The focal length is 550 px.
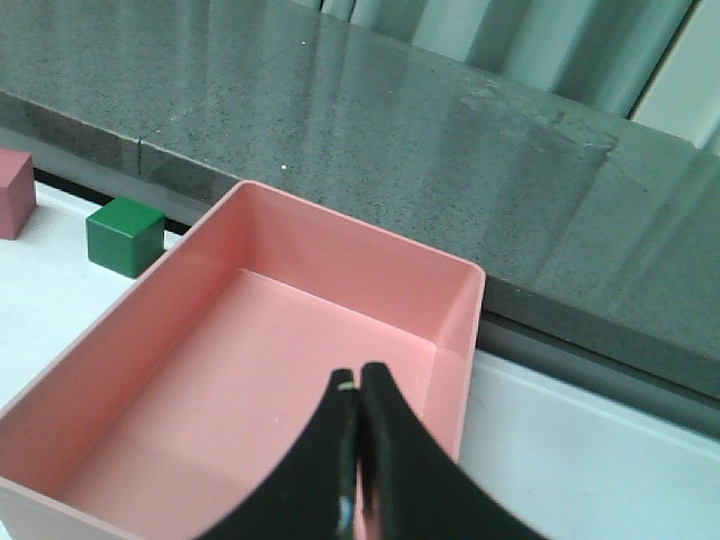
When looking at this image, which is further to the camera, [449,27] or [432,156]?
[449,27]

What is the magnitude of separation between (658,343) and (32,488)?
496 millimetres

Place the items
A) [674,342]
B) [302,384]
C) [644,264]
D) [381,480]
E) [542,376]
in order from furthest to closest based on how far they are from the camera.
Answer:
1. [644,264]
2. [542,376]
3. [674,342]
4. [302,384]
5. [381,480]

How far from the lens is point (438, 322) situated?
0.535m

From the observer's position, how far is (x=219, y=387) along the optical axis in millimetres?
446

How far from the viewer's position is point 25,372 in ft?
1.392

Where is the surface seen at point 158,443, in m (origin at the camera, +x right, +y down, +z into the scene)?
(-0.141, 0.133, 0.397)

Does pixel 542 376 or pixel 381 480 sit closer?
pixel 381 480

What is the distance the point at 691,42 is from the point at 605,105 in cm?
15.9

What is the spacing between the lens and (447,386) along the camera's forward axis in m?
0.436

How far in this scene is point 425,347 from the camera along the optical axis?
1.777 feet

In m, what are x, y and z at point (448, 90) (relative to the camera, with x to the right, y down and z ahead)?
(0.146, -0.263, 0.880)

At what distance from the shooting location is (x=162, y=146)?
531mm

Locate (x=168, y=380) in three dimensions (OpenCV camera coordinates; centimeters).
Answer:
(-14.8, 9.7, 43.9)

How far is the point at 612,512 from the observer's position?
45.7cm

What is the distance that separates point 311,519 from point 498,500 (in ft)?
1.391

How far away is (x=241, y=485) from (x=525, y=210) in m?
0.417

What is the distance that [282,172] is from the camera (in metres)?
0.552

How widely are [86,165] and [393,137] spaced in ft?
1.137

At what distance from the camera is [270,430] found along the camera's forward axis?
0.427 meters

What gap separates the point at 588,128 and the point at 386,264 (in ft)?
1.877

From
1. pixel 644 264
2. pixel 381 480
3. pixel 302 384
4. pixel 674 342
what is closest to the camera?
pixel 381 480

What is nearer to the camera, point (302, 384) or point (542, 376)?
point (302, 384)
